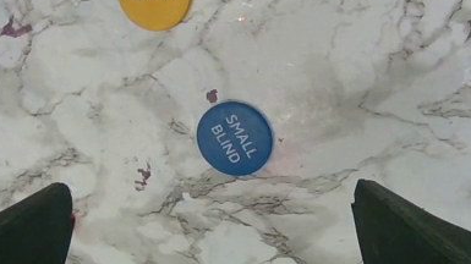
Planning a pinch grasp: is the blue disc @ (234, 131) narrower than the 3.6 inches finger gap? (Y/N) Answer: Y
distance from camera to the blue disc @ (234, 131)? A rough figure will do. Answer: 12 inches
